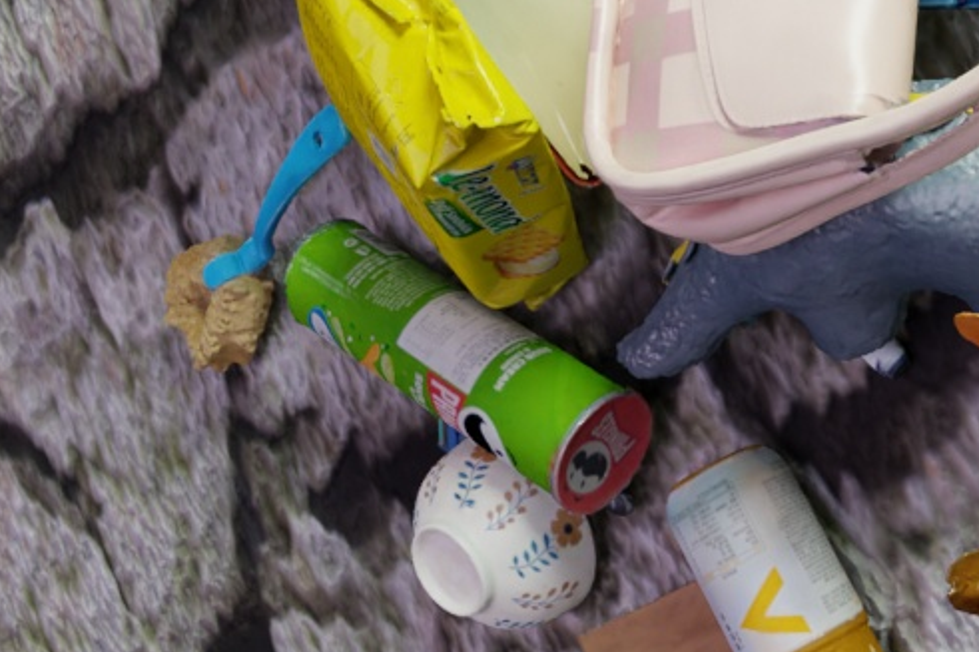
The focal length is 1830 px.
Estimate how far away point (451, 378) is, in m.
0.973
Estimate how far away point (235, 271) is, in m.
1.070
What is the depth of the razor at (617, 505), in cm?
102.7
